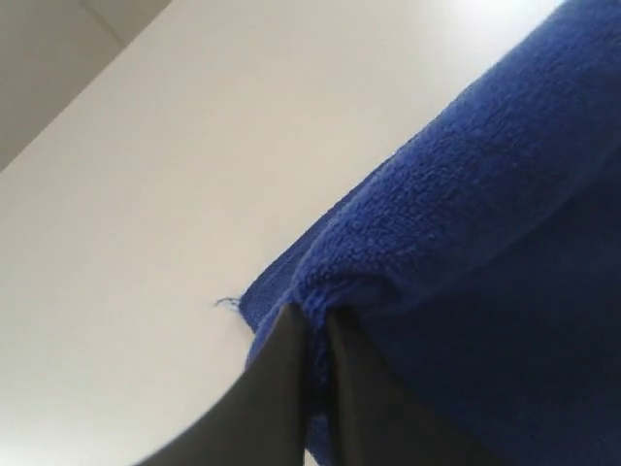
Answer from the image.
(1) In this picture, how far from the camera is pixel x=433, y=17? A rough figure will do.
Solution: The estimated depth of pixel x=433, y=17 from the camera is 12 inches.
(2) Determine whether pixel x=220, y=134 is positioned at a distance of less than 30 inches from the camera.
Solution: yes
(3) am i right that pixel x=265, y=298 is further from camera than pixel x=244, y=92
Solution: no
